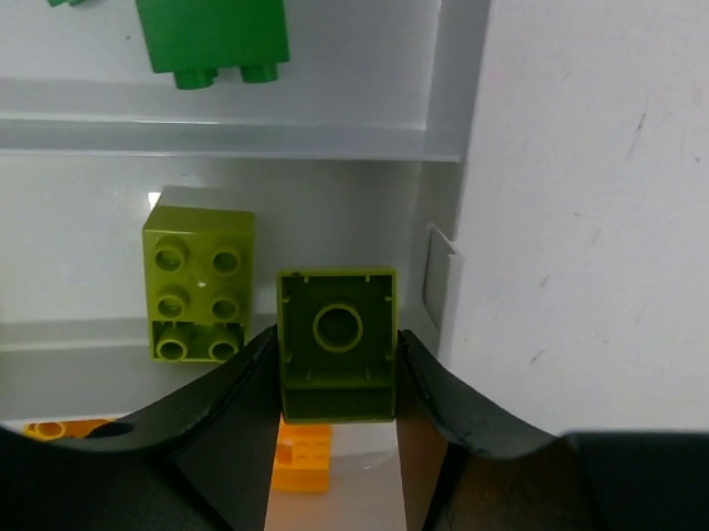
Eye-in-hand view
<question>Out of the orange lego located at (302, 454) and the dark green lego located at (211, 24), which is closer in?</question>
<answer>dark green lego</answer>
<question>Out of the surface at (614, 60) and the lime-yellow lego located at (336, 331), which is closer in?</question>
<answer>lime-yellow lego located at (336, 331)</answer>
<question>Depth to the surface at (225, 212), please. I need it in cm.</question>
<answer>16.1</answer>
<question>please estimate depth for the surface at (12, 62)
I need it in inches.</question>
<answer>5.3</answer>
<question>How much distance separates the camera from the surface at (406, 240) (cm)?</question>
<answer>18.1</answer>
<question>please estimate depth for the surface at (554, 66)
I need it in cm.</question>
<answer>16.4</answer>
